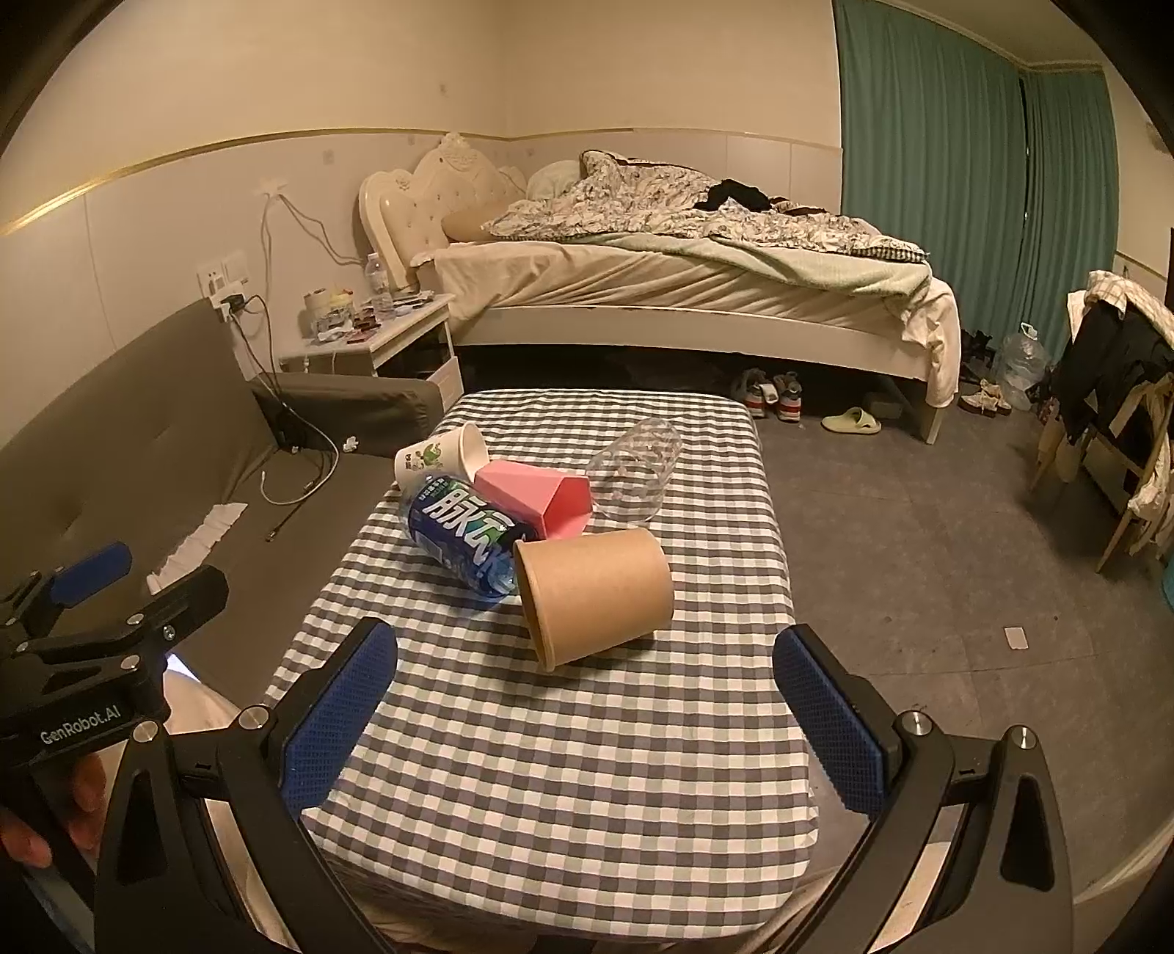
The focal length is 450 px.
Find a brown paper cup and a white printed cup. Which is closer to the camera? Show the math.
Brown paper cup: at (596, 591), depth ≈ 26.3 cm
White printed cup: at (458, 452), depth ≈ 40.1 cm
Depths: 26.3 < 40.1
Closer: brown paper cup
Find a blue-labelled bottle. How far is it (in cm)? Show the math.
Position in the image: (450, 521)
Opposite edges: (446, 566), (488, 504)
Apparent span = √((488 - 446)² + (566 - 504)²) = 75 px
Physical span ≈ 5.7 cm
Depth = focal length · physical span / apparent span = 450 · 5.7 / 75 = 34.2 cm
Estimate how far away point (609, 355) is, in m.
1.787
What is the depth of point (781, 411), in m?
1.493
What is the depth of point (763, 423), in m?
1.514
